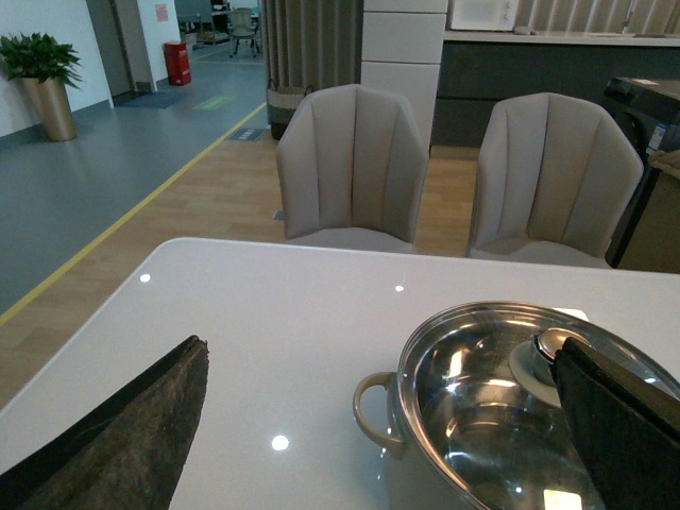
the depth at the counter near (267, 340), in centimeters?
61.5 cm
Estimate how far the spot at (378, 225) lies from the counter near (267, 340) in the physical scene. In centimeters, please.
96.8 cm
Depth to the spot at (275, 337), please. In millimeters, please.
620 mm
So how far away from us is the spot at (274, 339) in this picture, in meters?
0.615 m
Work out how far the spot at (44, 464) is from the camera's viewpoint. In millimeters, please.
62 mm
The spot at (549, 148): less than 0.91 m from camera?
no
